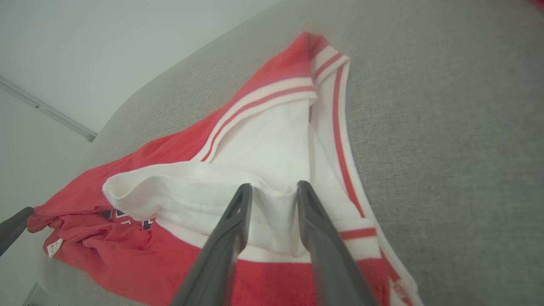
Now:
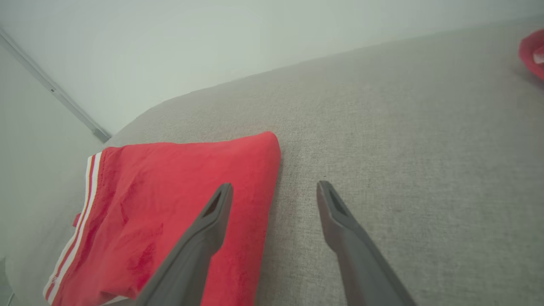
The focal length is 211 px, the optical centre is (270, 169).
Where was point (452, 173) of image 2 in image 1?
[369, 113]
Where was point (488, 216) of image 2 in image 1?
[397, 148]
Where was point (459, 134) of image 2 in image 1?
[380, 71]
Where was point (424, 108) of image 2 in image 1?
[352, 53]
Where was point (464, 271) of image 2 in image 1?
[371, 205]
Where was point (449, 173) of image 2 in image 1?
[365, 114]
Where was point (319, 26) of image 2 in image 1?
out of view
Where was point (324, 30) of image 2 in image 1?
out of view
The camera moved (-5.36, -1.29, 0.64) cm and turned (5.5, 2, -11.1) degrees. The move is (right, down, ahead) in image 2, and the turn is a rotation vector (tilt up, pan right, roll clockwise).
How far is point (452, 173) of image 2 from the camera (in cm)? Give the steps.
In image 1: (369, 113)
Lens distortion: too large to triangulate
Depth ≈ 12.9 cm
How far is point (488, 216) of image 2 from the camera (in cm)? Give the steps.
In image 1: (397, 148)
Lens distortion: too large to triangulate
Depth ≈ 10.8 cm
